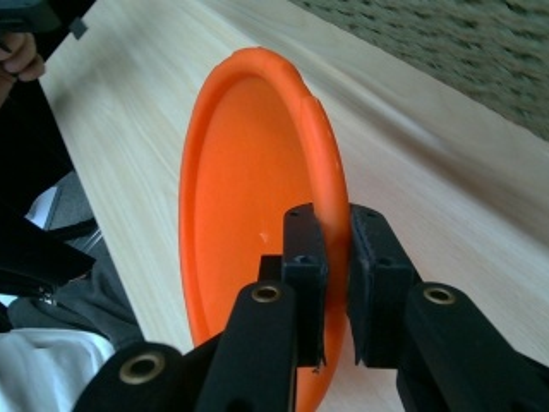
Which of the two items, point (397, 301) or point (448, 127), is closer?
point (397, 301)

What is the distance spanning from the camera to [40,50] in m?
0.531

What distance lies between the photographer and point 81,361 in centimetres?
35.4

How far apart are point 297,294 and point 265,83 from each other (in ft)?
0.377

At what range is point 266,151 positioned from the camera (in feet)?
0.586

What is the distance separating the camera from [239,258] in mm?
205

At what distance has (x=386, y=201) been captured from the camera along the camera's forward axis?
0.661ft

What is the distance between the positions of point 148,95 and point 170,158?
0.090 metres

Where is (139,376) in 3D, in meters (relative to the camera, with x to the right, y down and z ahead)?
(-0.019, 0.025, 0.054)

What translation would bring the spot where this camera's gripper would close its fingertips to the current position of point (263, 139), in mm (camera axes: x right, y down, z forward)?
(-19, -40, 67)

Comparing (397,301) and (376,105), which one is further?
(376,105)

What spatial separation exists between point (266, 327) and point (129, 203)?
0.286 meters

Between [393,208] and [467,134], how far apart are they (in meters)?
0.054

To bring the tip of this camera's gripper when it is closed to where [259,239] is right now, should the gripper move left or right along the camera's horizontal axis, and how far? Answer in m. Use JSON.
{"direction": "left", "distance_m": 0.022}

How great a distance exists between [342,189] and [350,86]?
0.165 meters

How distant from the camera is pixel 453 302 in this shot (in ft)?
0.213

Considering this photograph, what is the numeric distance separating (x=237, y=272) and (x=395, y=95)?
5.47 inches

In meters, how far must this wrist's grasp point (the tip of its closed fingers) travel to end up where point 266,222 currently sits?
0.075

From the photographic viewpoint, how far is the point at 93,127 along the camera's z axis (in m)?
0.396

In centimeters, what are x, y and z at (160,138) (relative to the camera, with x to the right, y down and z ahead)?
(-9.9, -5.9, 32.9)

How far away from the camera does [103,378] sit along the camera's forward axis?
54 mm

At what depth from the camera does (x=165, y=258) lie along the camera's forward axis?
27.6cm

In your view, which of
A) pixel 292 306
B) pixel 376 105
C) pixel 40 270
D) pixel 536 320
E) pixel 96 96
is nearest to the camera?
pixel 292 306

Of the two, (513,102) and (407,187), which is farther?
(407,187)

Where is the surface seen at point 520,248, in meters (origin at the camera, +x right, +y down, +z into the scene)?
(0.110, 0.019, 0.161)

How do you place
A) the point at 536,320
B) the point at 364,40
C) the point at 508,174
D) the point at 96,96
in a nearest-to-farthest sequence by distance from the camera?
the point at 536,320 < the point at 508,174 < the point at 364,40 < the point at 96,96

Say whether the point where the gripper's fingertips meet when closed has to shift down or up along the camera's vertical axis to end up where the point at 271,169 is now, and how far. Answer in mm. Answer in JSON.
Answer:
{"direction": "up", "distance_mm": 26}
